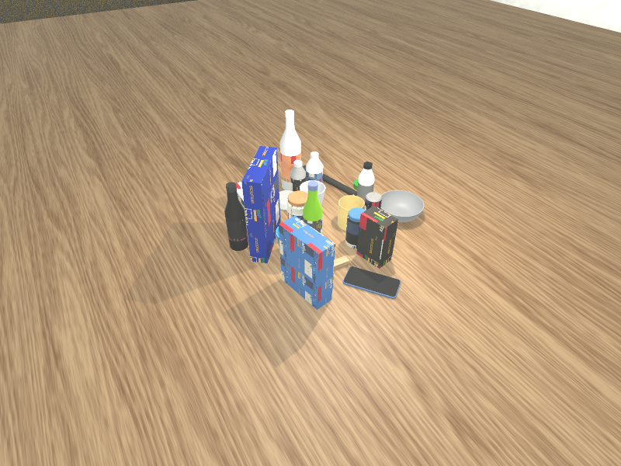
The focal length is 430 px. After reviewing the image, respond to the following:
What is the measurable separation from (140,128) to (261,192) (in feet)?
3.769

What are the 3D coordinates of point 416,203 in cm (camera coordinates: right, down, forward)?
(37.4, -10.6, 151.7)

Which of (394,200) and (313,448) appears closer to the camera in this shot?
(313,448)

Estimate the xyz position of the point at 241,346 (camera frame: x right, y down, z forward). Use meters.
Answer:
(-0.175, 0.288, 1.094)

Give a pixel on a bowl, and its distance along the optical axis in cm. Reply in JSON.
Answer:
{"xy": [402, 205], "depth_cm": 154.2}

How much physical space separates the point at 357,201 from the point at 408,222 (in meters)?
0.195

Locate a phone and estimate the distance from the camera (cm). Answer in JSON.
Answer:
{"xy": [372, 282], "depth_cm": 125.4}

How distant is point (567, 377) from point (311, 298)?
0.654m

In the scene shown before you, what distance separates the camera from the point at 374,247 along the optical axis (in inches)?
50.30

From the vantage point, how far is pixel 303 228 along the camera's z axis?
1.123m

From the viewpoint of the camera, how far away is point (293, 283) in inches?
48.32

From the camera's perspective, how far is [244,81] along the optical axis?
2475 mm

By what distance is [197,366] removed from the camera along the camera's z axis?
3.439 feet

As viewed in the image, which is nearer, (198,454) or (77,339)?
(198,454)

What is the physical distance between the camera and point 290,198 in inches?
52.72

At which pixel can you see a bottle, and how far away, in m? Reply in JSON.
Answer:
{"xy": [366, 181], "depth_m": 1.457}

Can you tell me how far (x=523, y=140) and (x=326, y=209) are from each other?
3.445ft

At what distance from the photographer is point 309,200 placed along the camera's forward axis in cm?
127.3

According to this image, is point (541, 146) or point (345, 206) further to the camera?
point (541, 146)

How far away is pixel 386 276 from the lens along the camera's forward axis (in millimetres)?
1272
